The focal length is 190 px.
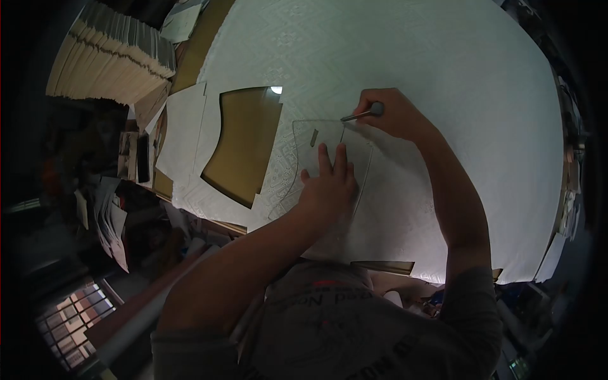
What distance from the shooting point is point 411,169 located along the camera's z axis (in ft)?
1.174

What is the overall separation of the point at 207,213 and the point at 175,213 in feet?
4.762

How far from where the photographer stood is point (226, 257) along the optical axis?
22.4 cm

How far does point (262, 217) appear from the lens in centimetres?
42.9

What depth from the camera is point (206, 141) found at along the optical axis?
43.3 cm

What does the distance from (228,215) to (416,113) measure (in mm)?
449

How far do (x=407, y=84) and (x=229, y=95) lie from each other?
41.3 cm

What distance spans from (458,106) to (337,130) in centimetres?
32.0

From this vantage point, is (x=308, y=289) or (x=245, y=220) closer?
(x=308, y=289)

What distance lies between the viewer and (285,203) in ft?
1.364

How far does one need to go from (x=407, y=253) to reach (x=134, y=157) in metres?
0.899

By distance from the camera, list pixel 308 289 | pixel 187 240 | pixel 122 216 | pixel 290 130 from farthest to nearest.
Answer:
1. pixel 187 240
2. pixel 122 216
3. pixel 290 130
4. pixel 308 289

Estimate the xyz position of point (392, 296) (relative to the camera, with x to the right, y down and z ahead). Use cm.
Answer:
(73.7, 89.6, 124.9)

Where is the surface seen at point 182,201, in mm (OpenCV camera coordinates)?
(-327, 44, 463)

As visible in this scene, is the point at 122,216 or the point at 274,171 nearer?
the point at 274,171

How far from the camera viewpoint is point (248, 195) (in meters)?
0.426

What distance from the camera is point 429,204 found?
1.180 ft

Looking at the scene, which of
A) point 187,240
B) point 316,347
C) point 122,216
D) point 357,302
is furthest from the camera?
point 187,240

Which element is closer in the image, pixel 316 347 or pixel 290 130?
pixel 316 347

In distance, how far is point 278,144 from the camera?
1.328ft

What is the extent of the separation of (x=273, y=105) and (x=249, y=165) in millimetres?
143

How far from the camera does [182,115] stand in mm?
440

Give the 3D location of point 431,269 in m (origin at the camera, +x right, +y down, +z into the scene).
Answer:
(0.326, 0.210, 0.370)
